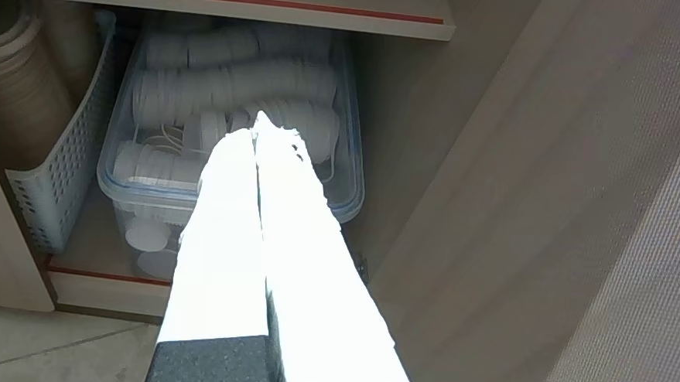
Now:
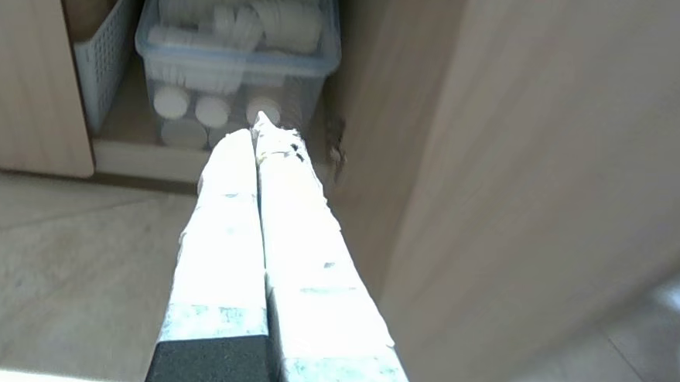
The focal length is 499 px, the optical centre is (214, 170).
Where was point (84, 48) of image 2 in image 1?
[33, 176]
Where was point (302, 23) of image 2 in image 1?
[312, 129]
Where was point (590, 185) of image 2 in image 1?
out of view
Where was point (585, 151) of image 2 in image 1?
out of view
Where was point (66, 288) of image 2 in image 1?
out of view
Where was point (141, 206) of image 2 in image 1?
[114, 343]
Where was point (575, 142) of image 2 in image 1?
out of view
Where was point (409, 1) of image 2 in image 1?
[478, 188]
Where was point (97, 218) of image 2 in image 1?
[60, 361]
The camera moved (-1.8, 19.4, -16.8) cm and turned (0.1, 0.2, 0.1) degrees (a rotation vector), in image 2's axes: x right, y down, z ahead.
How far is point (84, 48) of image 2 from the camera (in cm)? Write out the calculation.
Match in image 1: (33, 176)
Lens distortion: small
With the camera's turn undone = (33, 176) rotated by (-0.1, -0.2, -0.1) degrees = (31, 177)
Disparity in y = 177 − 48 = 129 px
Pixels from centre = 177 − 170 = 7 px
Depth = (focal length × move down − pixels from centre × move ahead) ÷ disparity = (499 × 19.4 − 7 × (-16.8)) ÷ 129 = (9680.6 − (-117.6)) ÷ 129 = 9798.2 ÷ 129 = 76.0 cm
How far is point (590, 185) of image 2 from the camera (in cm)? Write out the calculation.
Match in image 1: out of view, so can't triangulate
Depth ≈ 27.4 cm
